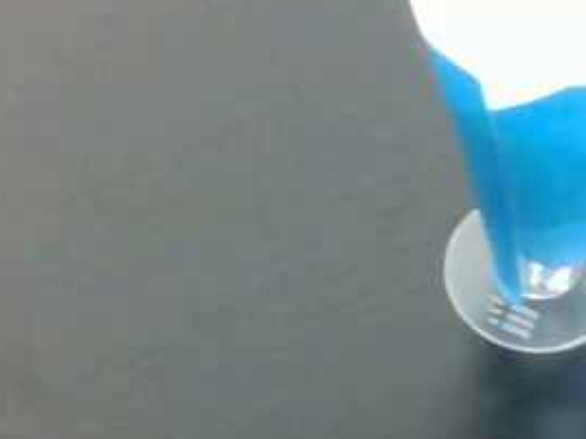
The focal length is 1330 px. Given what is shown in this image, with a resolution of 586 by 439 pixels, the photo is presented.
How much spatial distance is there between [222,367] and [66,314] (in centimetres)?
5.1

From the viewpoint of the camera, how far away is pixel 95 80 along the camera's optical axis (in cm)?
45.0

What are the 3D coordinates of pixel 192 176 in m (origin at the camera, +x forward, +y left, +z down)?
(0.425, 0.031, -0.013)

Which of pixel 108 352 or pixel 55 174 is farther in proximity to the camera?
pixel 55 174

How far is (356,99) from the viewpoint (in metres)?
0.43

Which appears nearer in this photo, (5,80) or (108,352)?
(108,352)

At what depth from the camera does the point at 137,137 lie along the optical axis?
0.44 meters

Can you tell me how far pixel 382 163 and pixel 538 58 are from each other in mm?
154

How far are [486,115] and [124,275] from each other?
0.16 metres

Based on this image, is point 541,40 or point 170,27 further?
point 170,27

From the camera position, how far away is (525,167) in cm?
29.7

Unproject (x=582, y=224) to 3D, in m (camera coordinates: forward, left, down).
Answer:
(0.333, -0.073, 0.001)

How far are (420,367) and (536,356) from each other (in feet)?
0.11

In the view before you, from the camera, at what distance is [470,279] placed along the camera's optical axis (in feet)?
1.28

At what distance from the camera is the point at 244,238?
410 mm

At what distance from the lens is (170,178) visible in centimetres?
42.5

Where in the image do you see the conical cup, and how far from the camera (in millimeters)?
(554, 110), 272 millimeters

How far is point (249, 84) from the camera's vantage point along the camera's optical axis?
1.447 ft
